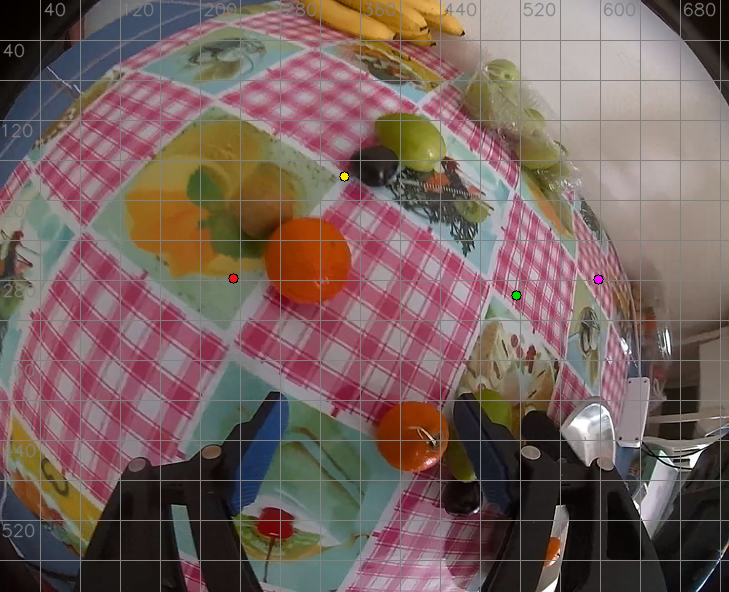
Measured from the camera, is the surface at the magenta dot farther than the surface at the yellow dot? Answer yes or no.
yes
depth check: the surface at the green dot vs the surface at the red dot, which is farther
That would be the surface at the green dot.
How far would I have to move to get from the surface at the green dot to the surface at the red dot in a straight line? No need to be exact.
I get 21 centimeters.
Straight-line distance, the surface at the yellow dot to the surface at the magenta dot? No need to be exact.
37 centimeters
